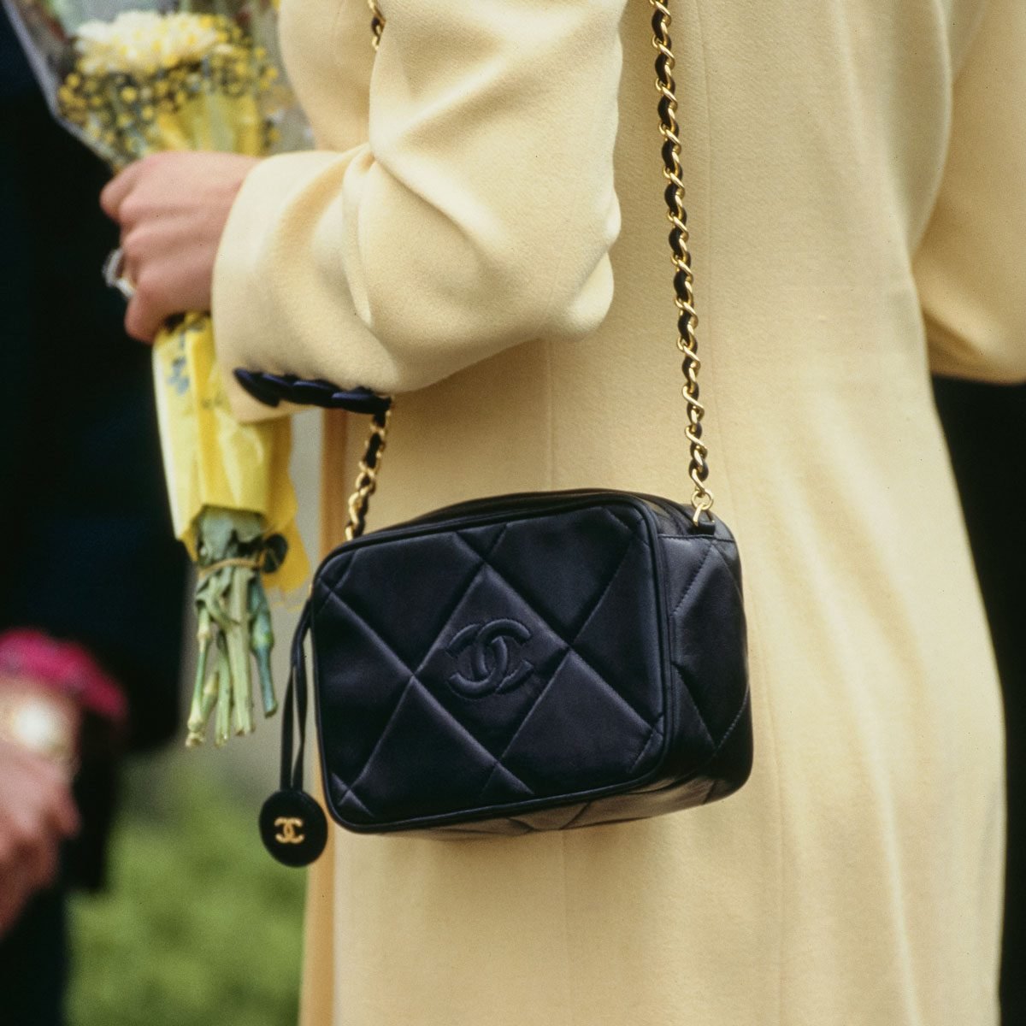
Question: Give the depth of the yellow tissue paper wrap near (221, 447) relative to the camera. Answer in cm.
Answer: about 124.4 centimetres

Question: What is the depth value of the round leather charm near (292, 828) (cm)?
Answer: about 111.8 centimetres

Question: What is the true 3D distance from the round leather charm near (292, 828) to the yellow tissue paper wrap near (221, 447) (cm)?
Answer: about 23.2 centimetres

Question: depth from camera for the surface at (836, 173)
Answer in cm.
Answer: about 110.5 centimetres

